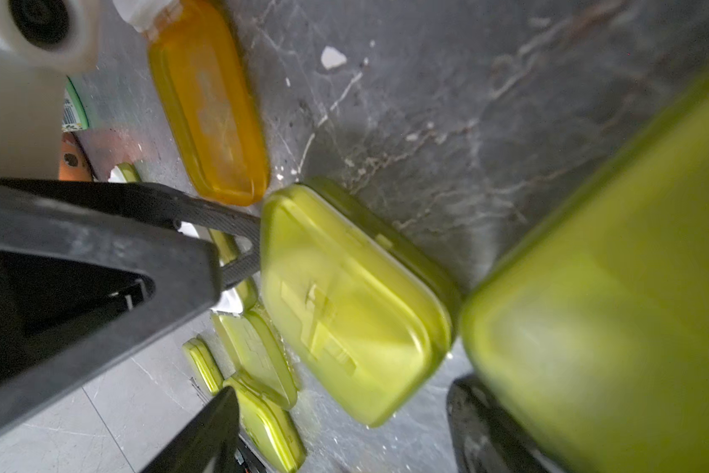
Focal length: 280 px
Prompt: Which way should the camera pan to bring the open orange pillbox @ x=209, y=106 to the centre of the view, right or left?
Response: left

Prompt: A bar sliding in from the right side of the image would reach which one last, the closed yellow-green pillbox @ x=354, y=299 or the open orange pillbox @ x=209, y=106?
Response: the open orange pillbox

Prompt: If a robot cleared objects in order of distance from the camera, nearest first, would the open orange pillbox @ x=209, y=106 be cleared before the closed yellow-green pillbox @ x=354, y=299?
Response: no

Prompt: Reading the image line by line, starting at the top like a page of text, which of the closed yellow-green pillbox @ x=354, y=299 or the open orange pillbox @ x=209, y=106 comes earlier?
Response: the open orange pillbox

